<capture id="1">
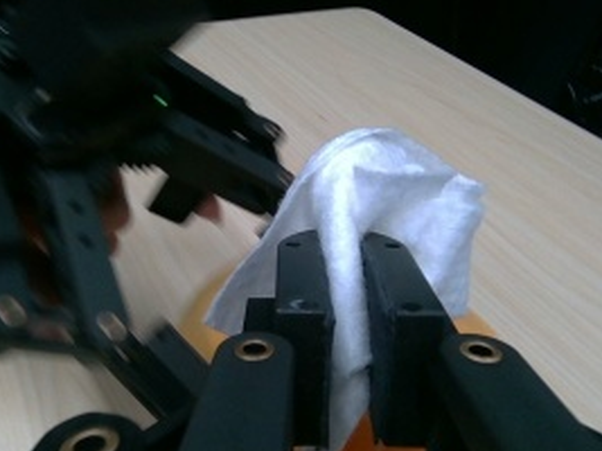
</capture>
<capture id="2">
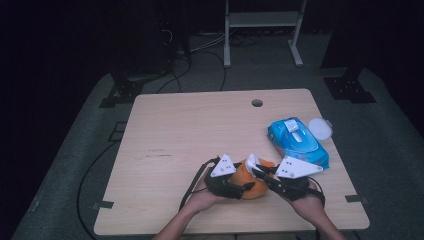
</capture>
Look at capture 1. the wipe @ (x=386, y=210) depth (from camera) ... 12.4cm
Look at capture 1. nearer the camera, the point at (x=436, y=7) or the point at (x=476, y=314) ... The point at (x=476, y=314)
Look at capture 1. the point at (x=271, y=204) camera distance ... 18.0cm
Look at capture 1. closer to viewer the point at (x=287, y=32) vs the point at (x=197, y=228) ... The point at (x=197, y=228)
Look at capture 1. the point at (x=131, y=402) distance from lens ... 22.4cm
